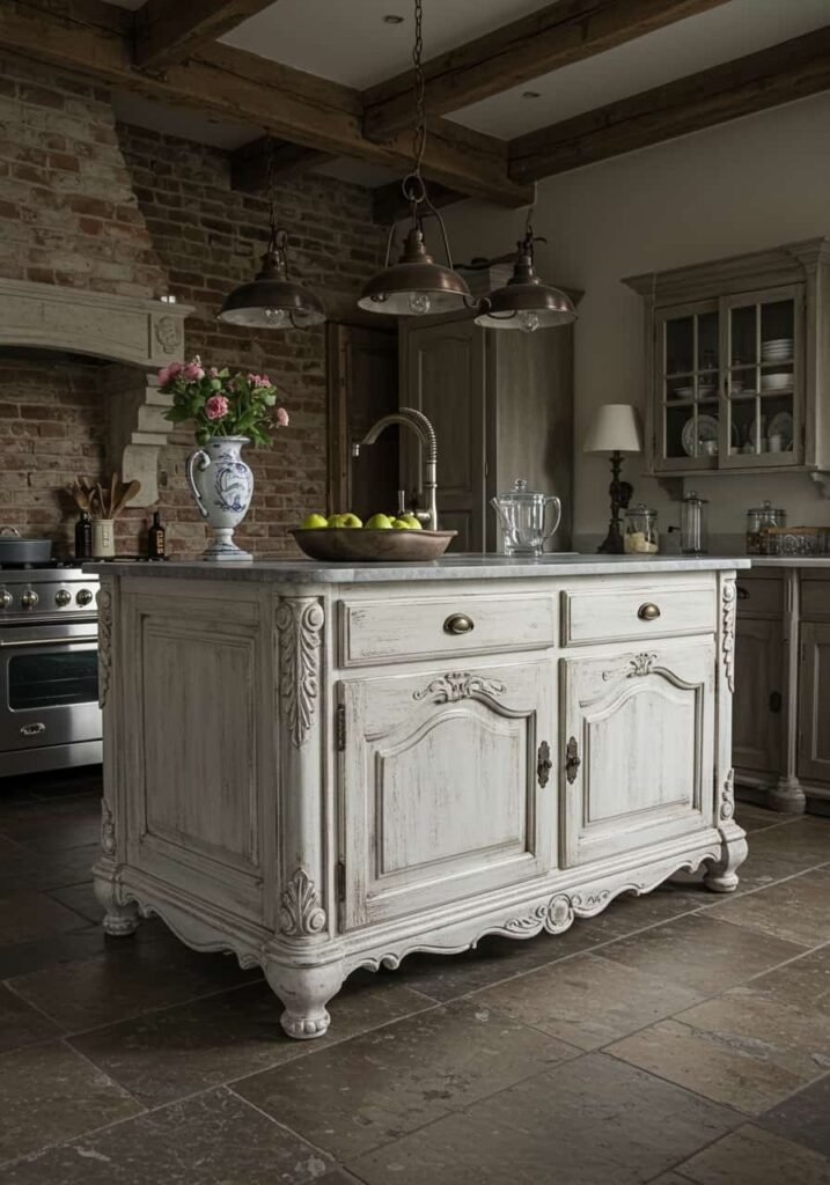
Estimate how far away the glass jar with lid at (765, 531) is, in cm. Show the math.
Edges: (766, 502), (766, 555)
Real span ~ 23.3 cm
Span in the image = 555 - 502 = 53 px
Focal length ~ 1130 px
Depth = focal length * real span / span in the image = 1130 * 23.3 / 53 = 496.8 cm
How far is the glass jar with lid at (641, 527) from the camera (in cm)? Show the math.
Edges: (641, 505), (641, 554)
Real span ~ 23.6 cm
Span in the image = 554 - 505 = 49 px
Depth = focal length * real span / span in the image = 1130 * 23.6 / 49 = 544.2 cm
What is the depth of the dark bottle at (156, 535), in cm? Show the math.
Edges: (156, 510), (156, 560)
Real span ~ 25.3 cm
Span in the image = 560 - 510 = 50 px
Depth = focal length * real span / span in the image = 1130 * 25.3 / 50 = 571.8 cm
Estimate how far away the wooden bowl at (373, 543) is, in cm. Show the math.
Edges: (294, 540), (452, 540)
Real span ~ 37.2 cm
Span in the image = 452 - 294 = 158 px
Depth = focal length * real span / span in the image = 1130 * 37.2 / 158 = 266.1 cm
